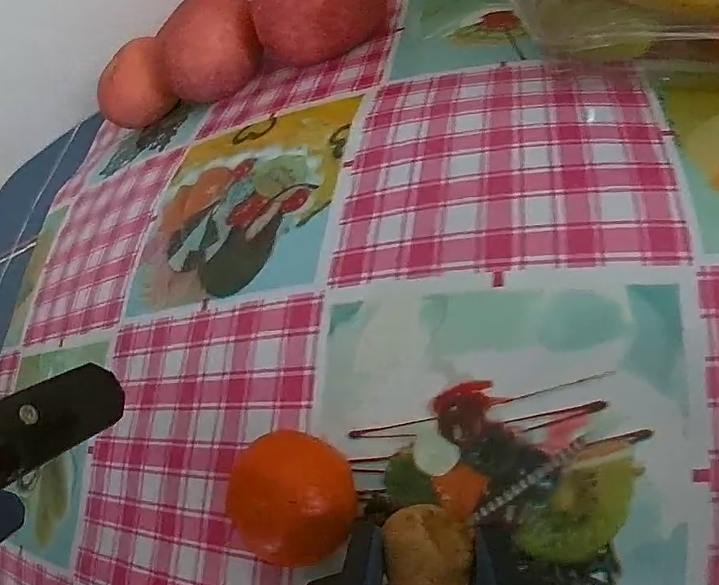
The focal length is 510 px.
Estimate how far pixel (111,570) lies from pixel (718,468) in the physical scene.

8.9 inches

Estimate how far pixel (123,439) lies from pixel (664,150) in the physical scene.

9.6 inches

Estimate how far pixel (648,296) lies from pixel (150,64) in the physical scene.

13.3 inches

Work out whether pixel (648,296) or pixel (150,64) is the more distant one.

Pixel (150,64)

